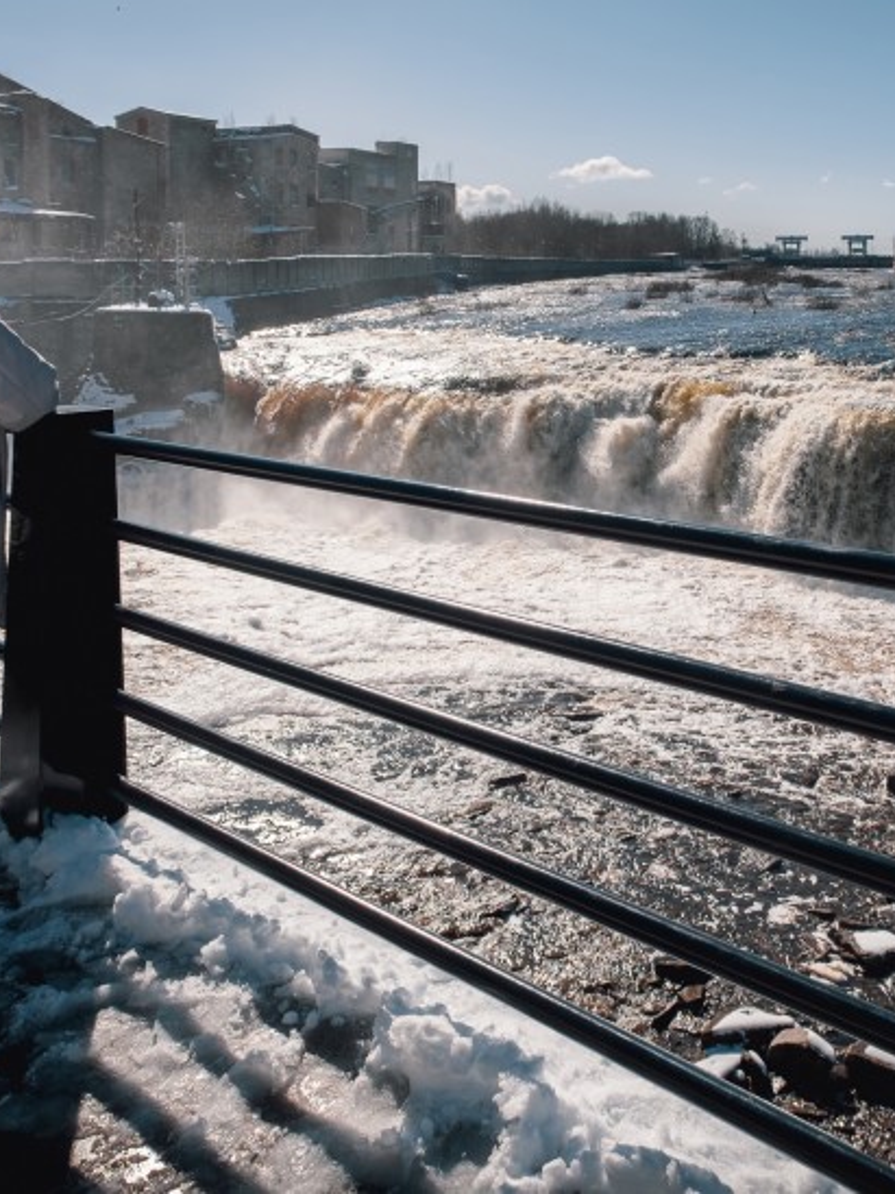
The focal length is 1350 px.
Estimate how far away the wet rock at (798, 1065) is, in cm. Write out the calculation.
Endpoints: (805, 1027), (805, 1099)
Real size ≈ 22.3 cm
Apparent size = 1099 - 1027 = 72 px
Depth = focal length * real size / apparent size = 1350 * 22.3 / 72 = 418.1 cm
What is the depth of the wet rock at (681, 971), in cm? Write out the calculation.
Endpoints: (650, 962), (709, 982)
Real size ≈ 24.4 cm
Apparent size = sqrt((709 - 650)^2 + (982 - 962)^2) = 62 px
Depth = focal length * real size / apparent size = 1350 * 24.4 / 62 = 531.3 cm
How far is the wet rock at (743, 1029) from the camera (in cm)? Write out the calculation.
Endpoints: (710, 1022), (793, 1027)
Real size ≈ 28.0 cm
Apparent size = sqrt((793 - 710)^2 + (1027 - 1022)^2) = 83 px
Depth = focal length * real size / apparent size = 1350 * 28.0 / 83 = 455.4 cm
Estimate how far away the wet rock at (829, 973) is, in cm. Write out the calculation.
Endpoints: (803, 966), (856, 977)
Real size ≈ 22.3 cm
Apparent size = sqrt((856 - 803)^2 + (977 - 966)^2) = 54 px
Depth = focal length * real size / apparent size = 1350 * 22.3 / 54 = 557.5 cm
